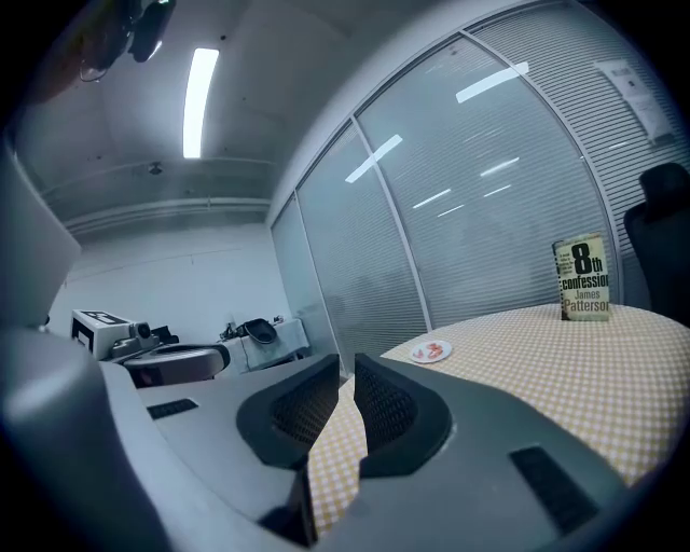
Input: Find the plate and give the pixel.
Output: (432, 352)
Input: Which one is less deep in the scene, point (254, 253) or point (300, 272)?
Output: point (300, 272)
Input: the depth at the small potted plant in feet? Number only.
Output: not in this picture
